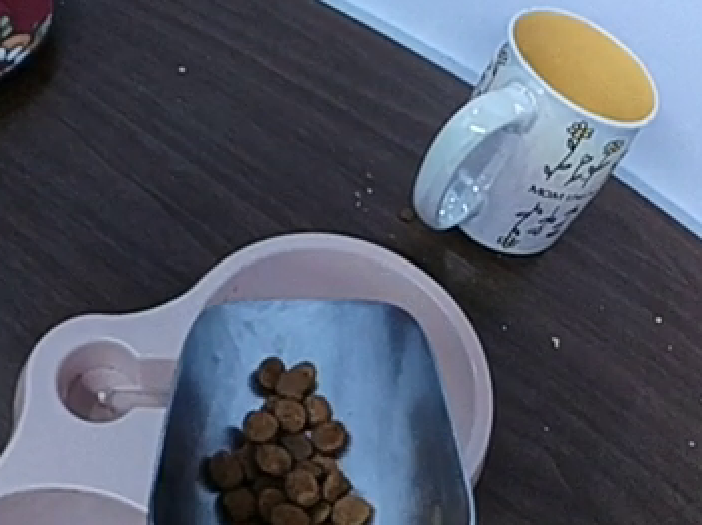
point <283, 7> further from lens than point <109, 65>
Yes.
How much depth separates point <79, 111> from point <396, 15>? (in millimetres)
131
am i right that point <215, 481> is further from camera than point <530, 235>
No.
What's the distance to point <510, 289> from the camera position? (in millimetres)
384
